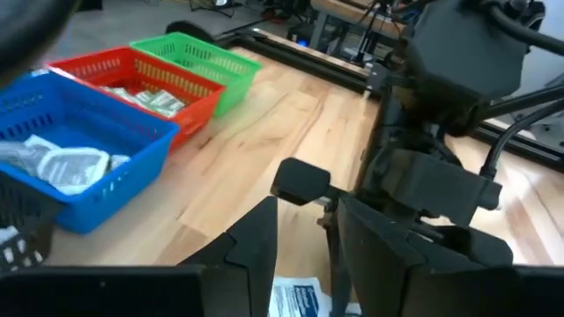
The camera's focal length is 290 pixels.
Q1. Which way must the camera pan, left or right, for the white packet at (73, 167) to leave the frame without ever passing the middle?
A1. right

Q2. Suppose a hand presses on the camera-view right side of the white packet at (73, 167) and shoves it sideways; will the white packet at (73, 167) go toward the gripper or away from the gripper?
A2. away from the gripper

